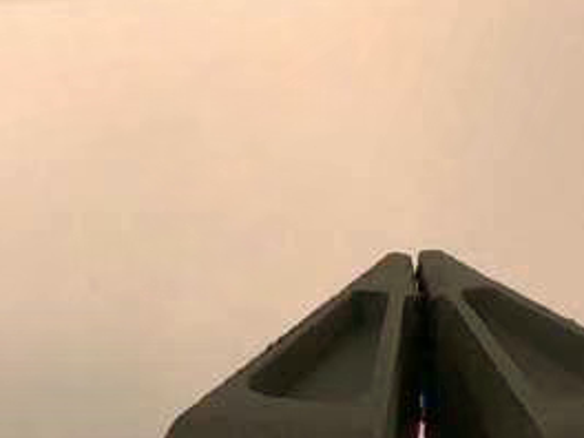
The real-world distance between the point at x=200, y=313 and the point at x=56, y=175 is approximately 15 cm.
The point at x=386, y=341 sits 10 cm from the camera.
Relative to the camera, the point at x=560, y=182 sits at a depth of 49 cm.
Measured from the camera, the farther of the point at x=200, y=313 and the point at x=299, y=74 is the point at x=299, y=74.
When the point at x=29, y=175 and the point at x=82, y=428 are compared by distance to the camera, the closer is the point at x=82, y=428.
